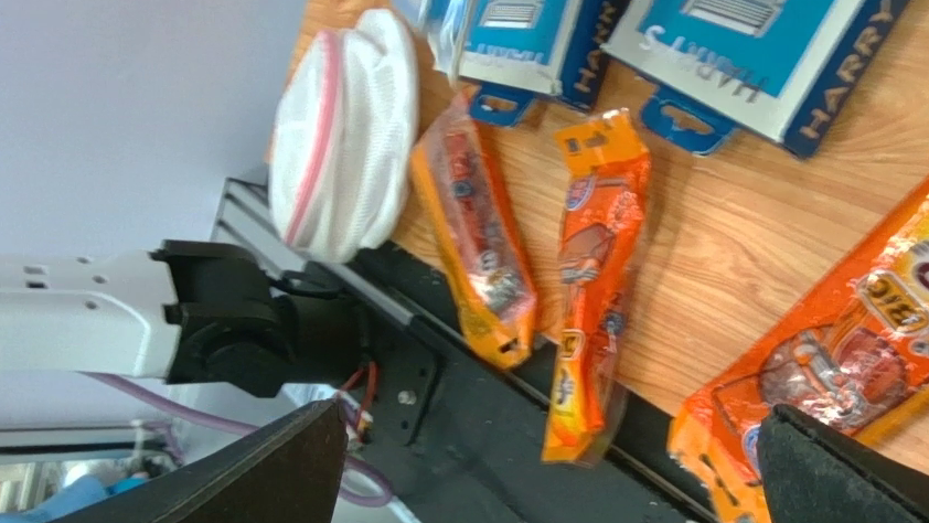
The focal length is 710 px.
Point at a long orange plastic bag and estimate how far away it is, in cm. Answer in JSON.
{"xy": [458, 183], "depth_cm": 44.0}
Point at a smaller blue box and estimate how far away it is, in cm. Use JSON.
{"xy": [758, 20], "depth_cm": 30.4}
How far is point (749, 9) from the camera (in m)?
0.31
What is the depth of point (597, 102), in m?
0.41
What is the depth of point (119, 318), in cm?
38.6
